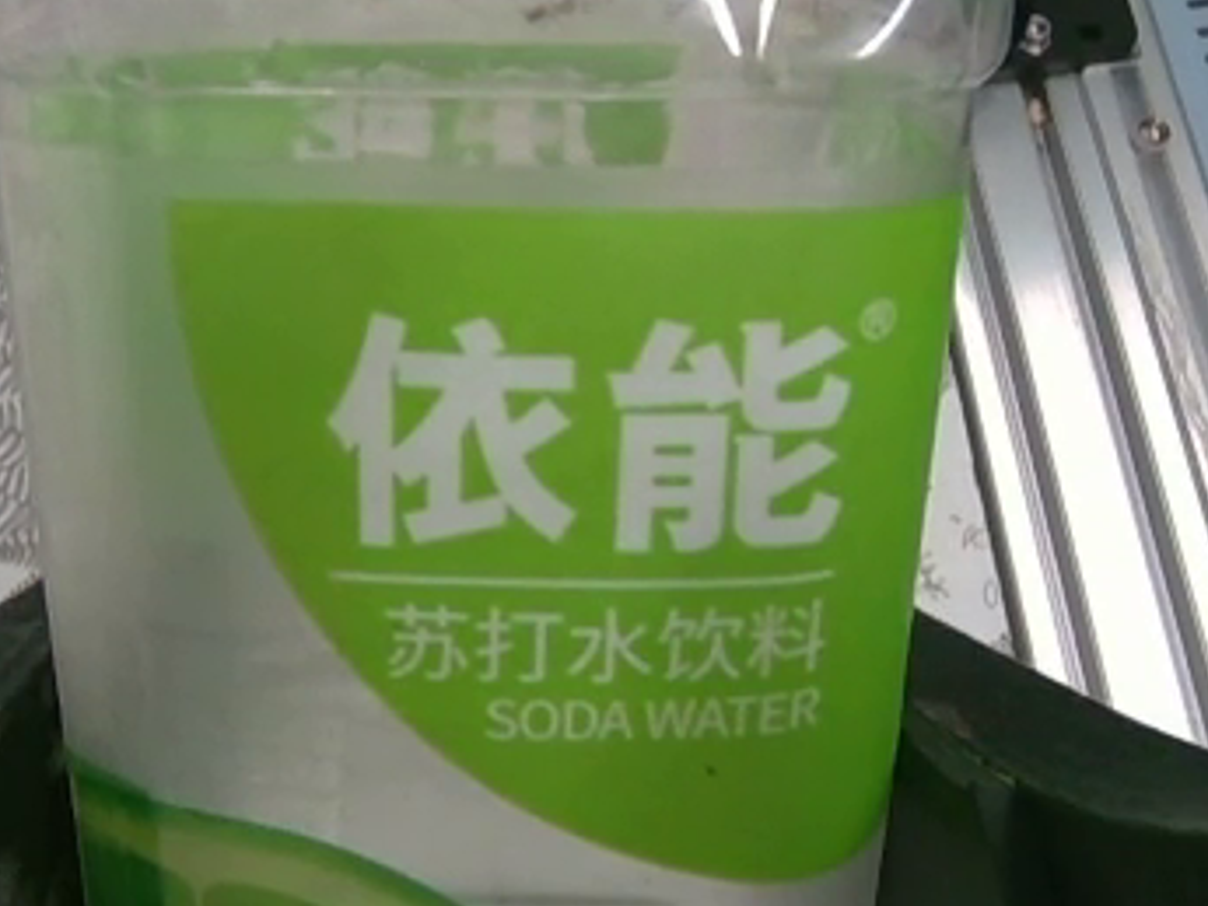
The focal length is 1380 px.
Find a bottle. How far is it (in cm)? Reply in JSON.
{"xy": [484, 22], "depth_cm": 6.4}
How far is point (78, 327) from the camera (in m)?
0.073
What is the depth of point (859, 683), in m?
0.080
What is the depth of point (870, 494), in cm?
7.5
